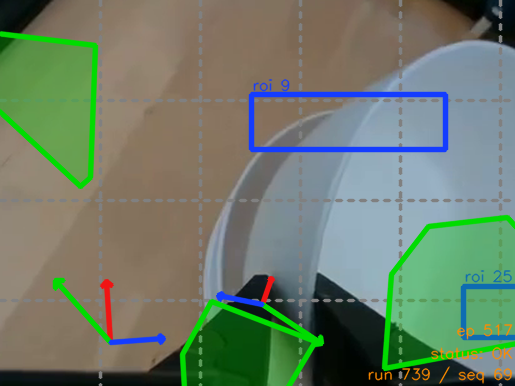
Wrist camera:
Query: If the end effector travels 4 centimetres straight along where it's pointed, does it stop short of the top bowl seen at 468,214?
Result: yes
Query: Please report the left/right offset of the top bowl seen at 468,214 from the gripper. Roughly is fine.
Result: right by 9 centimetres
